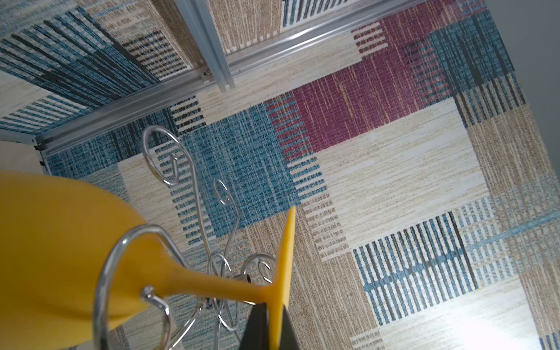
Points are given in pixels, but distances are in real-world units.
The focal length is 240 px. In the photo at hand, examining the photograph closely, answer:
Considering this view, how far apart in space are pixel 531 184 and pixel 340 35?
1.574 ft

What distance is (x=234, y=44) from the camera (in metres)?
0.447

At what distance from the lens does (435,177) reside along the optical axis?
1.617 ft

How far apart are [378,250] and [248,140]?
1.124ft

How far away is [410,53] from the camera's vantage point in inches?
19.89

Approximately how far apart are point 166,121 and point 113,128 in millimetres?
112

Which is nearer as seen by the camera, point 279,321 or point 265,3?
point 279,321

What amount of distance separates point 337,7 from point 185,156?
1.324ft

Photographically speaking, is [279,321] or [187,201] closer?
[279,321]

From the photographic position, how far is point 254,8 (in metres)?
0.378

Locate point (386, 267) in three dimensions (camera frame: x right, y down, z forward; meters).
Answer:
(0.219, 0.179, 0.488)

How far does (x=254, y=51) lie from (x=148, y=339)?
0.603m

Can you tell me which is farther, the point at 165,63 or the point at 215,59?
the point at 165,63

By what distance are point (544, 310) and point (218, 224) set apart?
27.07 inches

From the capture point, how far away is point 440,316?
0.488 metres

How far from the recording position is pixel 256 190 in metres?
0.492

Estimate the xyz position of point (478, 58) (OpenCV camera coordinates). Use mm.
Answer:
(406, -222, 506)

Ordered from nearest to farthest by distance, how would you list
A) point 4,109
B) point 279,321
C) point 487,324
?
point 279,321 < point 4,109 < point 487,324

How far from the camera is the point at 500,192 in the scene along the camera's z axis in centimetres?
49.3

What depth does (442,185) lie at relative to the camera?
492mm

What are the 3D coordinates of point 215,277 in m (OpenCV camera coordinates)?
(-0.029, 0.043, 0.102)

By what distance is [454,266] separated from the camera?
0.490 metres

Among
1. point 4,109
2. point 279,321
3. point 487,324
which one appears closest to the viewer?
point 279,321
